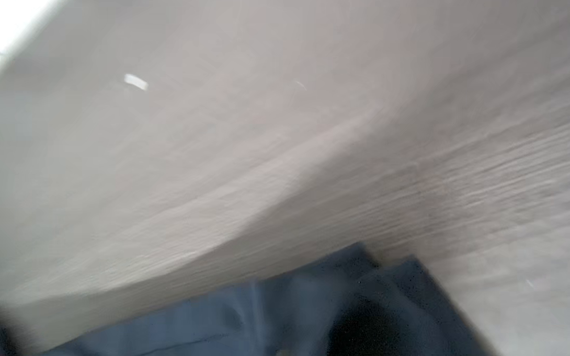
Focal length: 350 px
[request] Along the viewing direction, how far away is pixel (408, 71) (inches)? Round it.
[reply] 7in
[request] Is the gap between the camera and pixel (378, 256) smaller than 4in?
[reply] No
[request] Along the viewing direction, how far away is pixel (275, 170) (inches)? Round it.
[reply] 9in
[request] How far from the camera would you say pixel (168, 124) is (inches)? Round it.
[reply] 11in
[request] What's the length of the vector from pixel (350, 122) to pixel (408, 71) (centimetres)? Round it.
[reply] 4cm
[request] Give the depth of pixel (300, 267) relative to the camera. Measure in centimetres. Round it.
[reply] 20cm
